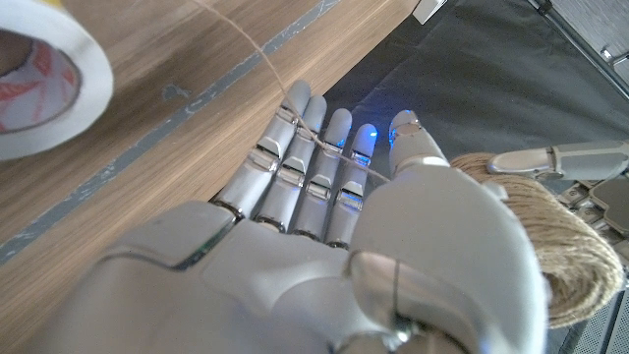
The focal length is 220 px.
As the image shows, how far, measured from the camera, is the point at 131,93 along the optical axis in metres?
0.15

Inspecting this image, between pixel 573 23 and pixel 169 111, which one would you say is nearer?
pixel 169 111

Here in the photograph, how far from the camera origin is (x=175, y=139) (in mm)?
217

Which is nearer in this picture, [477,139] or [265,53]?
[265,53]

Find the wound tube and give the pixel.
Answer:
[560,257]

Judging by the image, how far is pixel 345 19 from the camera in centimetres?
32.4

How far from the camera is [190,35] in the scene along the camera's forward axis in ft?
0.49

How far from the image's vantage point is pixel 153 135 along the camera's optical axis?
0.19 meters

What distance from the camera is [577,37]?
2.261ft

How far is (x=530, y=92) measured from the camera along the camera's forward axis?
66.2 centimetres

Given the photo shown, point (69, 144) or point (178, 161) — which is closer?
point (69, 144)

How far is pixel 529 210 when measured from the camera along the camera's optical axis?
12.2cm

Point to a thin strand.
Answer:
[266, 60]

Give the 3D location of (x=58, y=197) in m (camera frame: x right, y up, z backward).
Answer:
(-0.191, -0.008, -0.161)

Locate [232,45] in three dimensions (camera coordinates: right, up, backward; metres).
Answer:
(-0.074, 0.110, -0.187)

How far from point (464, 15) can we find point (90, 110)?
0.93 metres

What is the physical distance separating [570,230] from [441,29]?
0.76 m

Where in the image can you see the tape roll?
(44,88)

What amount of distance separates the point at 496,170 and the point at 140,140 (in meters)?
0.28
